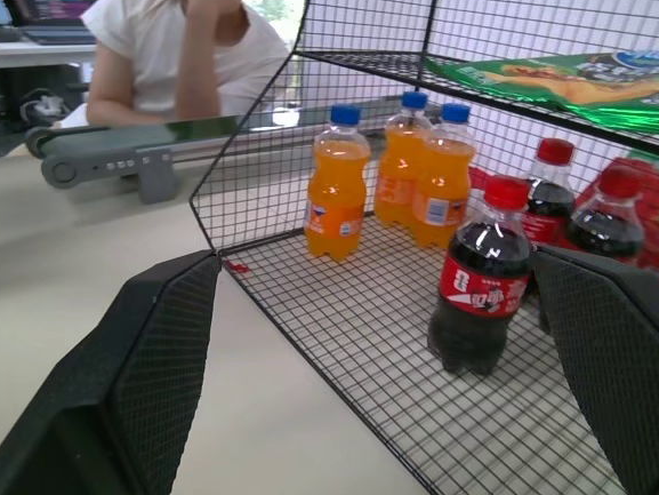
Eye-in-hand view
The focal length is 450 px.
The image puts the spot at pixel (x=427, y=234) at a depth of 52.3 centimetres.
In camera coordinates, the spot at pixel (x=420, y=120) has a depth of 51.4 centimetres.
From where the picture was taken, the spot at pixel (x=329, y=381) is about 34.3 centimetres away.
